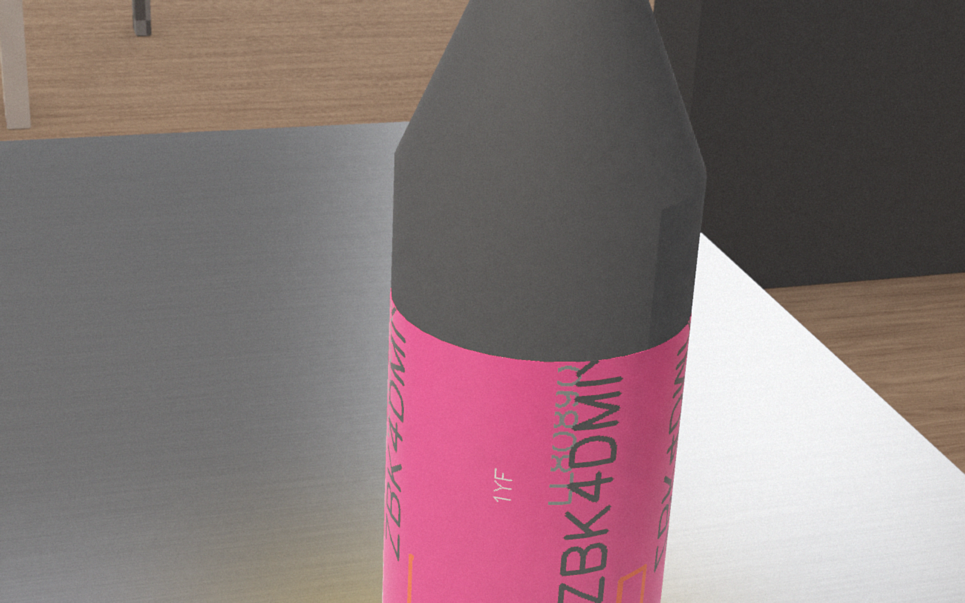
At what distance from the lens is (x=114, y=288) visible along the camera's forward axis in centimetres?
77.1

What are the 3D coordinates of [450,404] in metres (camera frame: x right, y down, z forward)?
(-0.008, 0.025, 0.393)

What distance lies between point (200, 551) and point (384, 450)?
0.097 meters

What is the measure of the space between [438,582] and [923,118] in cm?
232.0

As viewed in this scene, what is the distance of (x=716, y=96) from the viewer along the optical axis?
2.471 meters

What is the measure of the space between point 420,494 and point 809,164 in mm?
2236

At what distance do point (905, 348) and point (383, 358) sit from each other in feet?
6.150

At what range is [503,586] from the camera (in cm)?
40.7

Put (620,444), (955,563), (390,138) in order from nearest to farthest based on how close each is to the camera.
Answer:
(620,444) < (955,563) < (390,138)

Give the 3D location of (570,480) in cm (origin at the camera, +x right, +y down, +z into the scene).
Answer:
(2.1, 4.3, 39.5)

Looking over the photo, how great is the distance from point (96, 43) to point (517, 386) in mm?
3542

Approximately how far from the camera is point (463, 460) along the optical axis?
0.397m

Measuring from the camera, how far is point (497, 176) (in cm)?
36.9

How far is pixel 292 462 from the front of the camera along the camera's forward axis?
63.1 cm

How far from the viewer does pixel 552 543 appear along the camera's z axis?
0.402 meters

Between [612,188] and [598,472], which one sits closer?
[612,188]

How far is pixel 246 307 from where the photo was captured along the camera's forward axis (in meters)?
0.758

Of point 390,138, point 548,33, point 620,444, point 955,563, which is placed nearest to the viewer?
point 548,33

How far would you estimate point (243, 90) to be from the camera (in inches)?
137.27

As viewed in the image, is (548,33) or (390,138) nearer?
(548,33)

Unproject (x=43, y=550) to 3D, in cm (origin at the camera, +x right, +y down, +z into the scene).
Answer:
(-15.2, 8.6, 56.8)

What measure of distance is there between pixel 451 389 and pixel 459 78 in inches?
2.89
